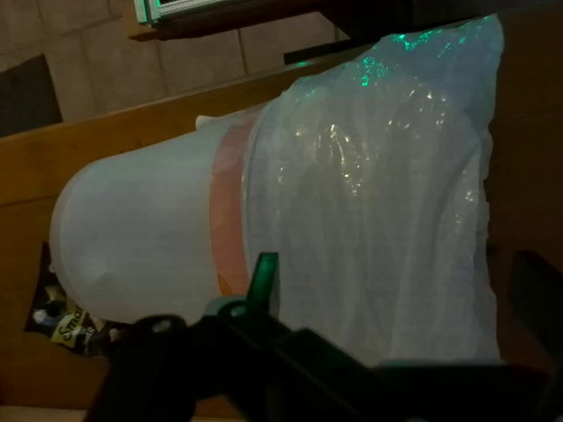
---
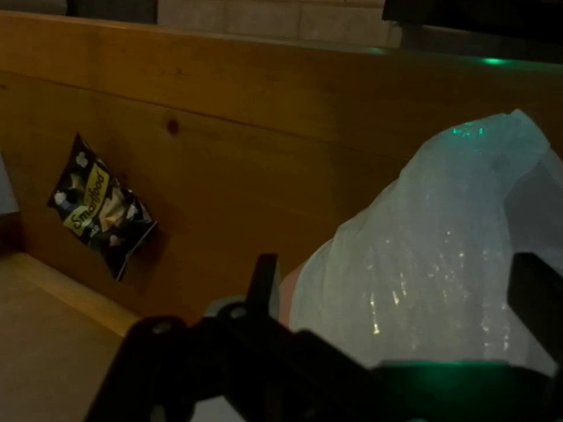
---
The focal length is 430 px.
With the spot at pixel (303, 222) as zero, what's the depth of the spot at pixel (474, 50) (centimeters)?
64.2 cm
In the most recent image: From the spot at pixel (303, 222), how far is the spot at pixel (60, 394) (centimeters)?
34.7 cm
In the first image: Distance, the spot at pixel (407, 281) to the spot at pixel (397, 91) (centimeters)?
9.9 cm
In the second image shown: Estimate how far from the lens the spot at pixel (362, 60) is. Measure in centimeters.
36.6 cm
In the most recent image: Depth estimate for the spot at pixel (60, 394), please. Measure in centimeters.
51.4 cm
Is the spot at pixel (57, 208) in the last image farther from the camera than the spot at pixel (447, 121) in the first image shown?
yes
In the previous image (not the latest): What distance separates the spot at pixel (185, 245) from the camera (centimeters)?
28.9 cm
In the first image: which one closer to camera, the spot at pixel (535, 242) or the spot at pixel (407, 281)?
the spot at pixel (407, 281)
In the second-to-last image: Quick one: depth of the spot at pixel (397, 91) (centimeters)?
22.1 cm
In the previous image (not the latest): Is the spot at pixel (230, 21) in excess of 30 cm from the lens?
yes
